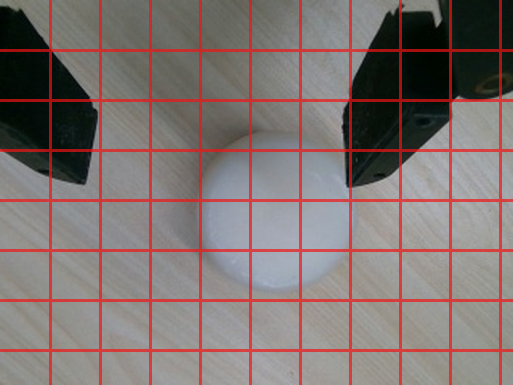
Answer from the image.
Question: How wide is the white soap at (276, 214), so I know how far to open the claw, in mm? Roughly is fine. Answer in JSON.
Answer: {"answer_mm": 61}

